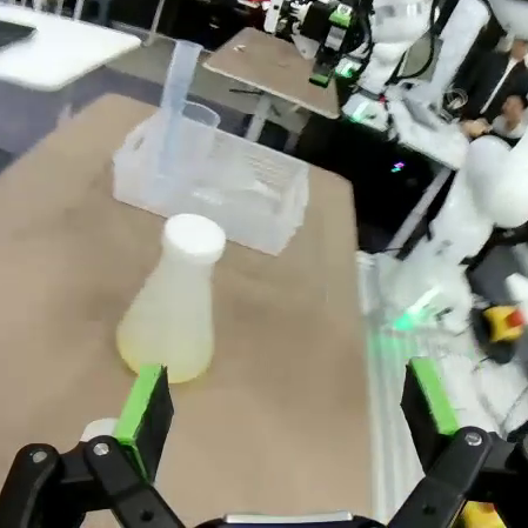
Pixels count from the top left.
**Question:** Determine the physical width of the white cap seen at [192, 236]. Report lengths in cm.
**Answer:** ~5.3 cm

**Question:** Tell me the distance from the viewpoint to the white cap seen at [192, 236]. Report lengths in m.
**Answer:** ~0.346 m

